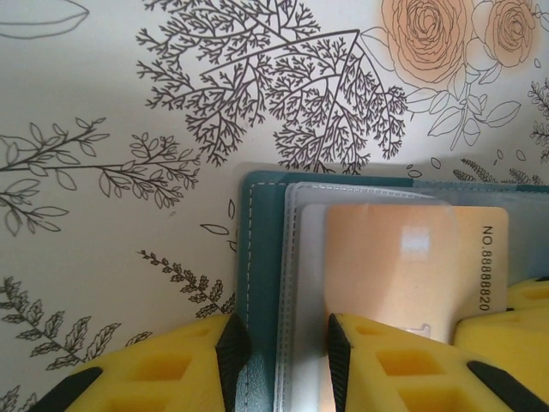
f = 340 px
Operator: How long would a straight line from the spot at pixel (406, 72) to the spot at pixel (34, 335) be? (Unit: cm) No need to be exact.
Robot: approx 13 cm
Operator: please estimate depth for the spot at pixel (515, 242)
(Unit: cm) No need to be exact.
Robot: 12 cm or so.
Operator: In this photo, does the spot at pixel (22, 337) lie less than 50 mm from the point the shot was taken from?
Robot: Nope
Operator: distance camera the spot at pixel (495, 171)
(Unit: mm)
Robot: Somewhere near 131 mm.
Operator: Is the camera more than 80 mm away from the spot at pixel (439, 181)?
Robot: Yep
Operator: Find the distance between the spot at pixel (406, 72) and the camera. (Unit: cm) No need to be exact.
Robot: It's about 11 cm away.
